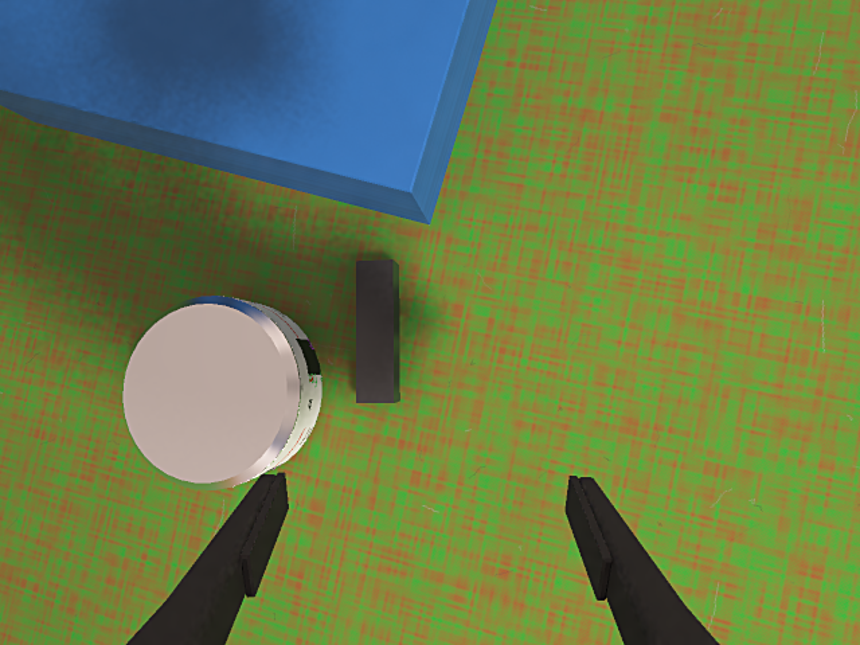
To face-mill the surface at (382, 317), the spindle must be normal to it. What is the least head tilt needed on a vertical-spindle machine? about 0°
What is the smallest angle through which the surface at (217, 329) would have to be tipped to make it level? about 0°
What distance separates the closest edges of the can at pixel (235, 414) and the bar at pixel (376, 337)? about 19 mm
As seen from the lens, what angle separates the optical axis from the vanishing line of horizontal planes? about 80°
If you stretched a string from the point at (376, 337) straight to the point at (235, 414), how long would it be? about 68 mm
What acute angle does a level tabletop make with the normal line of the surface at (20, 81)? about 90°
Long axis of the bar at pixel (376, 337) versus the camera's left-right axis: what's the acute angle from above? about 89°
